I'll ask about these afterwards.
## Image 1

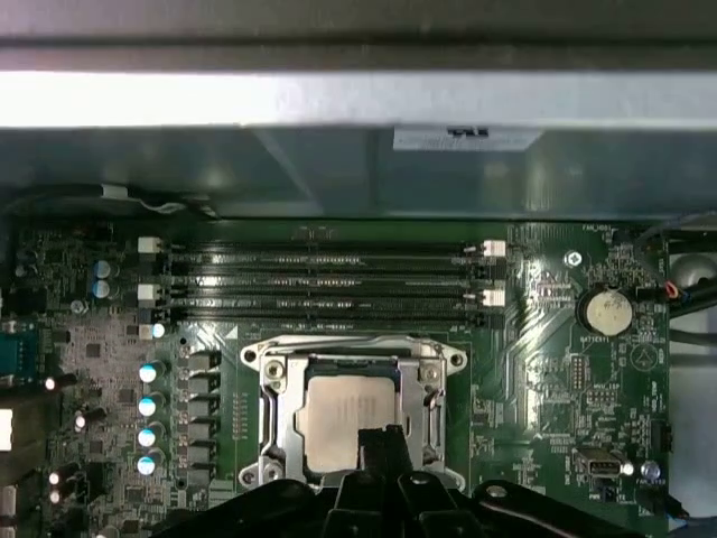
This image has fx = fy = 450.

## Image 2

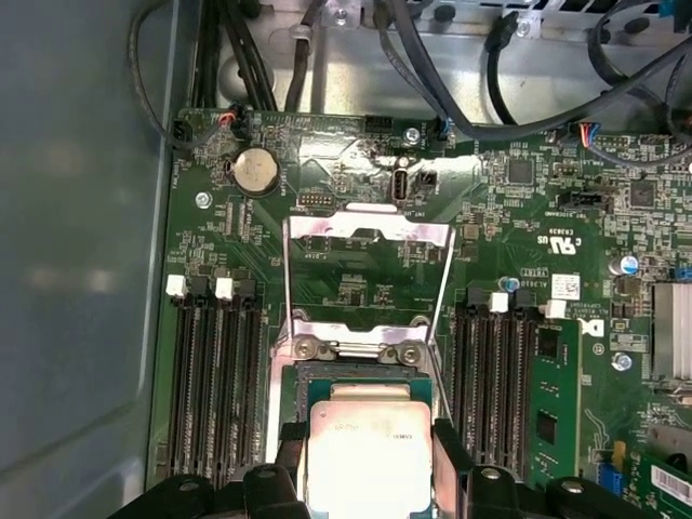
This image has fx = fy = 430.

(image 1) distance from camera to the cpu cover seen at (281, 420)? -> ~19.7 centimetres
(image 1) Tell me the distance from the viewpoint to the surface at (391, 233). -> ~20.2 centimetres
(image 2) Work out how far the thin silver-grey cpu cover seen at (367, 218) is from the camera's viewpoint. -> ~14.9 centimetres
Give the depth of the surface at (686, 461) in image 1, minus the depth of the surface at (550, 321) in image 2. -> 3.4 centimetres
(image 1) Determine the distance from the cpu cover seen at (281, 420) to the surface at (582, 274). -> ~15.0 centimetres
